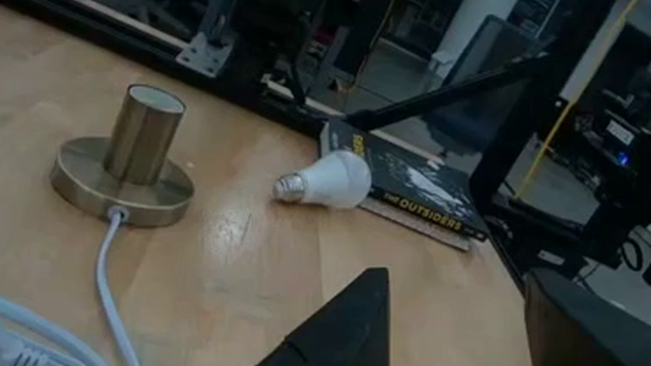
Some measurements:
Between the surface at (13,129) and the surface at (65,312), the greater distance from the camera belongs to the surface at (13,129).
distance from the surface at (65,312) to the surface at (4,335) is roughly 5 cm
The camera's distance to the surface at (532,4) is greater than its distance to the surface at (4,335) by 376 cm.
